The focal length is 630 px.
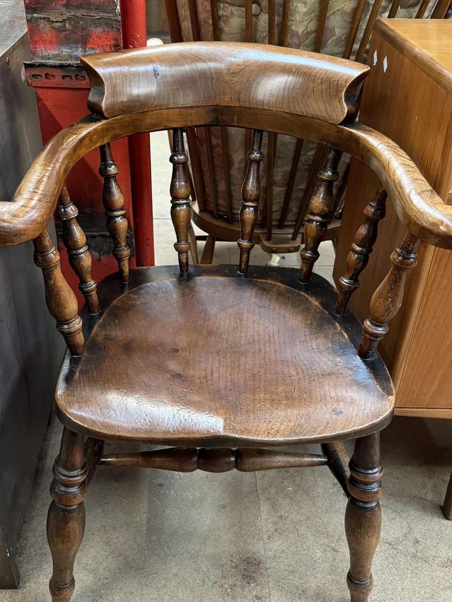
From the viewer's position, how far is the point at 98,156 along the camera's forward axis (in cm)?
126

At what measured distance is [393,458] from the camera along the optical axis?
4.92 ft

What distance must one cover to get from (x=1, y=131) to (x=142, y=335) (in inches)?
17.7

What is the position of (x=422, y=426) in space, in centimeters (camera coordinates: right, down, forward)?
(50, 32, 161)

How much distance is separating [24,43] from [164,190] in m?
1.46

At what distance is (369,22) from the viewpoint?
1.45m

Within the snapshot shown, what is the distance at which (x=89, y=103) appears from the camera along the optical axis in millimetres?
1009

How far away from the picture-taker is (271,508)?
53.5 inches

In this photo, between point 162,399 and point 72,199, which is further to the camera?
point 72,199

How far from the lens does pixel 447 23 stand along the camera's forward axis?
4.07ft

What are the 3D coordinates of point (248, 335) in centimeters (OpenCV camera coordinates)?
(4, 6, 105)

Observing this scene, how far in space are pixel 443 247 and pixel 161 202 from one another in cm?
198

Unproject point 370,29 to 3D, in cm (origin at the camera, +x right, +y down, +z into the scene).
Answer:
(33, -62, 146)

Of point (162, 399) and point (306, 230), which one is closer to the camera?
point (162, 399)

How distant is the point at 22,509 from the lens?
1.24 m

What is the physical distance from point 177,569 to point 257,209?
716mm

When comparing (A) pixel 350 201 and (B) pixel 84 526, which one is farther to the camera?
(A) pixel 350 201

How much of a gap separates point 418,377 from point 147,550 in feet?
2.08

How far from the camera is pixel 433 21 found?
126 centimetres

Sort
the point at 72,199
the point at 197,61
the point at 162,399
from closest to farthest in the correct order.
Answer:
the point at 162,399 → the point at 197,61 → the point at 72,199

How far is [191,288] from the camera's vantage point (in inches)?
46.0

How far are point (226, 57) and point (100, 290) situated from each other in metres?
0.47

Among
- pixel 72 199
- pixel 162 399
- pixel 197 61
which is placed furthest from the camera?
pixel 72 199
